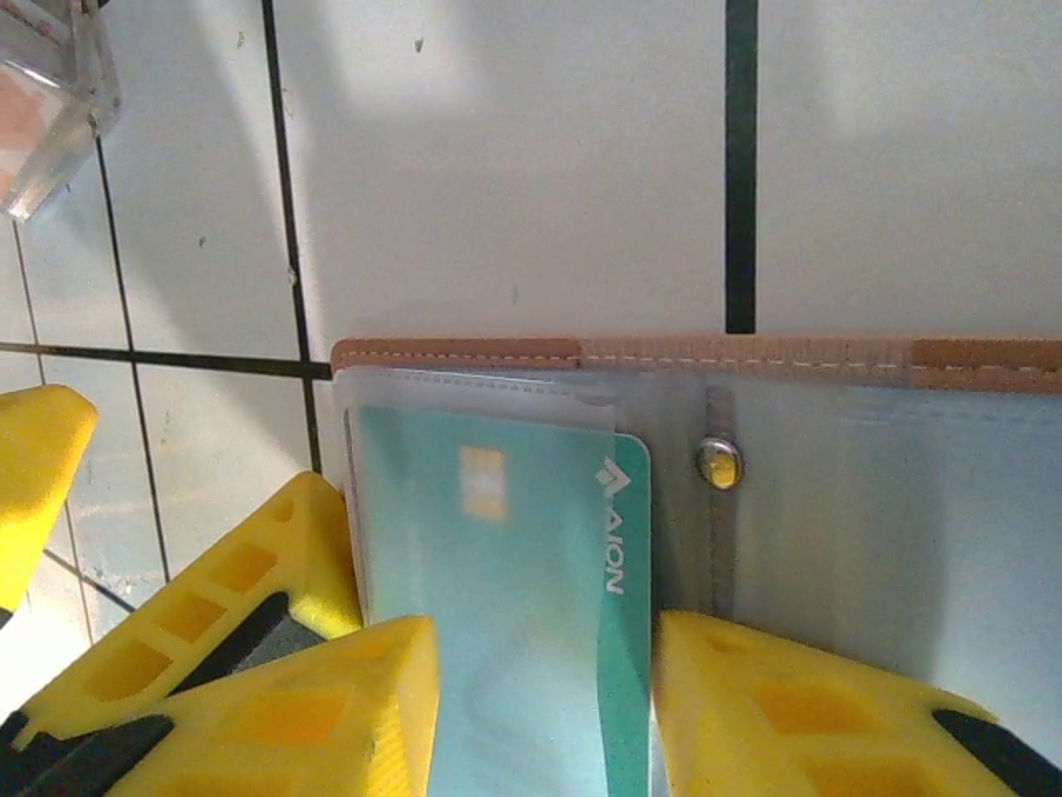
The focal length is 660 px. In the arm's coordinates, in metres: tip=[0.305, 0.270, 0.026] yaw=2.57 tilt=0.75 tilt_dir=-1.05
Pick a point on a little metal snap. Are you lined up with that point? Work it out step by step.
Little metal snap: at (717, 464)
Spot straight below the gripper: (566, 634)
Gap right in the picture ≈ 0.021 m
Gap up in the picture ≈ 0.028 m
Picture right, in the arm's axes = (cos(yaw), sin(yaw)) = (cos(2.57), sin(2.57)) = (-0.841, 0.541)
Picture up, in the arm's axes = (-sin(yaw), cos(yaw)) = (-0.541, -0.841)
Move = gap right × picture right + gap up × picture up = 0.021 × (-0.841, 0.541) + 0.028 × (-0.541, -0.841) = (-0.033, -0.012) m
Goal = tip + move = (0.305, 0.270) + (-0.033, -0.012) = (0.272, 0.258) m
Length of the move = √((-0.033)² + (-0.012)²) = 0.035 m
Lined up (within 0.02 m)? 0.035 ≥ 0.02, so no
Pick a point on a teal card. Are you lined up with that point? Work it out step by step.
Teal card: at (500, 567)
Spot straight below the gripper: (566, 634)
Gap right in the picture ≈ -0.012 m
Gap up in the picture ≈ 0.008 m
Picture right, in the arm's axes = (cos(yaw), sin(yaw)) = (cos(2.57), sin(2.57)) = (-0.841, 0.541)
Picture up, in the arm's axes = (-sin(yaw), cos(yaw)) = (-0.541, -0.841)
Move = gap right × picture right + gap up × picture up = -0.012 × (-0.841, 0.541) + 0.008 × (-0.541, -0.841) = (0.006, -0.013) m
Goal = tip + move = (0.305, 0.270) + (0.006, -0.013) = (0.311, 0.257) m
Length of the move = √(0.006² + (-0.013)²) = 0.014 m
Lined up (within 0.02 m)? 0.014 < 0.02, so yes
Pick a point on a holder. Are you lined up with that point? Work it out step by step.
Holder: at (863, 500)
Spot straight below the gripper: (566, 634)
Gap right in the picture ≈ 0.038 m
Gap up in the picture ≈ 0.026 m
Picture right, in the arm's axes = (cos(yaw), sin(yaw)) = (cos(2.57), sin(2.57)) = (-0.841, 0.541)
Picture up, in the arm's axes = (-sin(yaw), cos(yaw)) = (-0.541, -0.841)
Move = gap right × picture right + gap up × picture up = 0.038 × (-0.841, 0.541) + 0.026 × (-0.541, -0.841) = (-0.046, -0.001) m
Goal = tip + move = (0.305, 0.270) + (-0.046, -0.001) = (0.259, 0.269) m
Length of the move = √((-0.046)² + (-0.001)²) = 0.046 m
Lined up (within 0.02 m)? 0.046 ≥ 0.02, so no
